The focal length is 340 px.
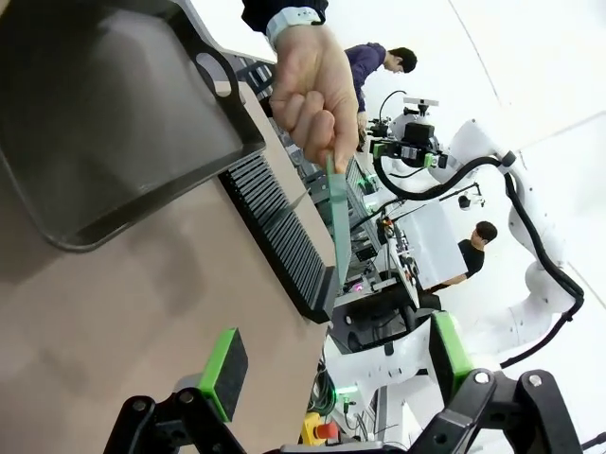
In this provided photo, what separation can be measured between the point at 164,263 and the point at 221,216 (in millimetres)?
171

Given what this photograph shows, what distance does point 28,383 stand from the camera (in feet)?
0.616

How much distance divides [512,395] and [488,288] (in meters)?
3.991

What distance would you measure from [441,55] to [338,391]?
11.315ft

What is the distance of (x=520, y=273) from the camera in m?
3.321

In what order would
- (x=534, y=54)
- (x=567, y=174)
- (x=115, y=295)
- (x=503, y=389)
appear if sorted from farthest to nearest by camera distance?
1. (x=567, y=174)
2. (x=534, y=54)
3. (x=115, y=295)
4. (x=503, y=389)

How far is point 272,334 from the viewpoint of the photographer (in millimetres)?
541

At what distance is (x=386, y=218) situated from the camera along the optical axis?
280.8 centimetres

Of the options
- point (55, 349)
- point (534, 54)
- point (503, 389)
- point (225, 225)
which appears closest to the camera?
point (503, 389)

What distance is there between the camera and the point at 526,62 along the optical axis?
2.825 metres

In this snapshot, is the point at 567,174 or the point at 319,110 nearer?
the point at 319,110

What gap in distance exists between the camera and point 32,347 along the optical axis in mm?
205

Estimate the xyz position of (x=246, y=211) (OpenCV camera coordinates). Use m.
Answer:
(-0.099, -0.037, 0.598)

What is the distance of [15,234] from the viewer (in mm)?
225

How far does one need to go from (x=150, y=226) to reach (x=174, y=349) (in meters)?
0.151

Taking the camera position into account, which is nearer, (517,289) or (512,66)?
(512,66)

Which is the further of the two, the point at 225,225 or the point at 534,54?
the point at 534,54

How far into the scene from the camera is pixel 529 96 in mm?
2963

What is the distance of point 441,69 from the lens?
10.259ft

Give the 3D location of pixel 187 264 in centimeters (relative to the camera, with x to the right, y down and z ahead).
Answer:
(-15.0, 4.2, 43.1)

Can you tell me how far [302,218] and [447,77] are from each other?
317.8cm

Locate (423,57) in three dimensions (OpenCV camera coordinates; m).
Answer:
(1.262, -1.830, 3.121)

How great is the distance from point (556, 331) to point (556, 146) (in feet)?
11.458
